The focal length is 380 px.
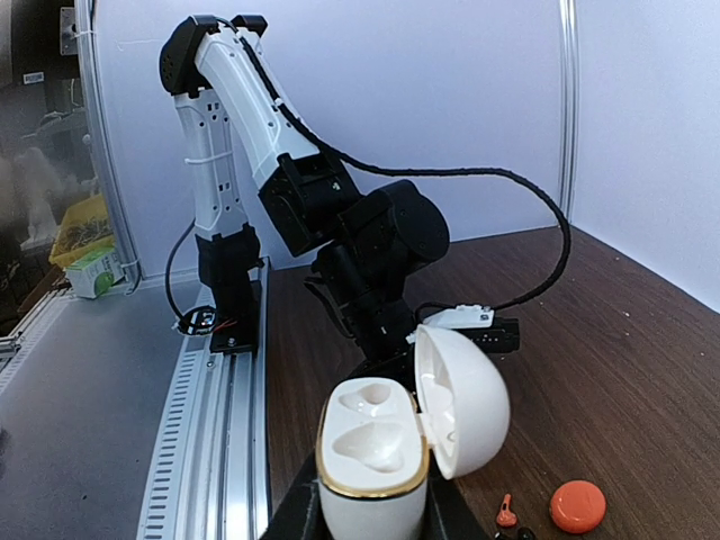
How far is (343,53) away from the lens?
0.633 meters

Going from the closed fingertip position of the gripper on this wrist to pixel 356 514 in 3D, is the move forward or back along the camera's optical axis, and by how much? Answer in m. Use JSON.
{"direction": "back", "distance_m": 0.032}

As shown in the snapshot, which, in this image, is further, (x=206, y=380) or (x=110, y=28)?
(x=110, y=28)

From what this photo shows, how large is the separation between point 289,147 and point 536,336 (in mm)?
385

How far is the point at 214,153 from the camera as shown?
0.433 meters

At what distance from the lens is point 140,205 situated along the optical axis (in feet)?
2.177

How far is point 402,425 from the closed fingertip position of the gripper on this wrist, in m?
0.025

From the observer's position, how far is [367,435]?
0.076 meters

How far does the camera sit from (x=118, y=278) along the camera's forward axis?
2.338ft

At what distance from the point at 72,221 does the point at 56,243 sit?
0.285 ft

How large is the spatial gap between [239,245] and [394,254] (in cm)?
29.7

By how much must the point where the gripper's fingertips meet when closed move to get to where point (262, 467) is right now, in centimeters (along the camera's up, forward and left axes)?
(-13.6, 23.0, 10.0)

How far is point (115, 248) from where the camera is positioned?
0.702 metres

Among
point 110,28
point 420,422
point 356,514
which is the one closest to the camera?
point 356,514

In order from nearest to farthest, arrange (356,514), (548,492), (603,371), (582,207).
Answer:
(356,514) → (548,492) → (603,371) → (582,207)

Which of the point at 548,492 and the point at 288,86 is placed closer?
the point at 548,492

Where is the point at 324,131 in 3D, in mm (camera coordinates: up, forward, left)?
(258, 689, 77)

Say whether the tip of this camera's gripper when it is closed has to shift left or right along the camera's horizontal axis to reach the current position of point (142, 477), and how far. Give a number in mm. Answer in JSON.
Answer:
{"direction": "left", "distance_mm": 227}

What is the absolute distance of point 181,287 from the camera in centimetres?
67.9

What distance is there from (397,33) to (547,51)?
35.8cm

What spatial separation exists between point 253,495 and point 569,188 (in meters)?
0.910

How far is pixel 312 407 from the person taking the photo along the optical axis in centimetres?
39.7

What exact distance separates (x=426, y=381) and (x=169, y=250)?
0.751 m

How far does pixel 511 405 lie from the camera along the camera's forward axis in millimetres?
372

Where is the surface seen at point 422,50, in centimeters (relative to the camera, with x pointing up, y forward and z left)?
(42.4, 65.8, -11.1)

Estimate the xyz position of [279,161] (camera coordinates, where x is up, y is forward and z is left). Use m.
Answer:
(0.091, 0.314, 0.074)

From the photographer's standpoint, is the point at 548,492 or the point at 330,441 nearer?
the point at 330,441
